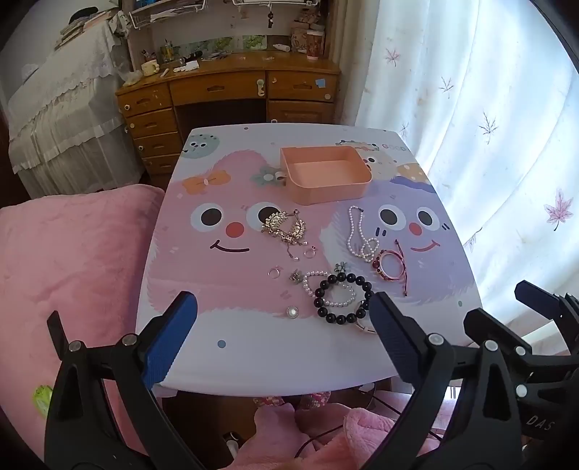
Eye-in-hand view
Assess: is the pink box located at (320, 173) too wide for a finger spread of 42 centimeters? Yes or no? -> no
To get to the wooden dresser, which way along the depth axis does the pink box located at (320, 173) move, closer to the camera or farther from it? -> farther
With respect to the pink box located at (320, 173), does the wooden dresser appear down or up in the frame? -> up
